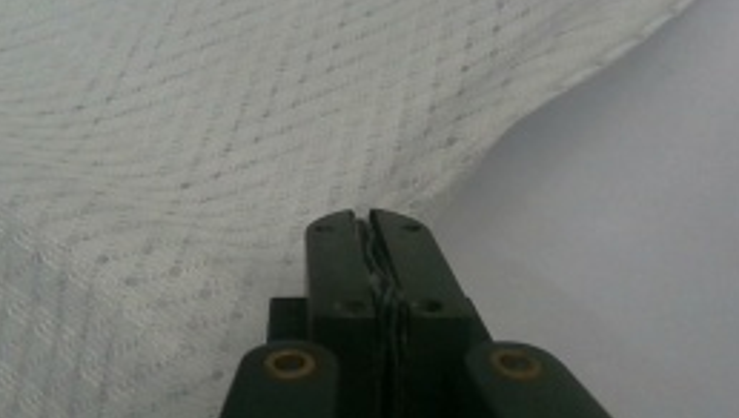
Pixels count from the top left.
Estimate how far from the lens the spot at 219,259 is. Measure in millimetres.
128 mm
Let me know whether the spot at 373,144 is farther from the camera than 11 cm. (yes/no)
yes
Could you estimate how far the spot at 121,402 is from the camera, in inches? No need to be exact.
4 in
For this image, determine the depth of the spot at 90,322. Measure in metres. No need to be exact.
0.11 m
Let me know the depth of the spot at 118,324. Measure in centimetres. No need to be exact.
11 cm
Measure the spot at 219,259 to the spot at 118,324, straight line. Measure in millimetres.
24 mm
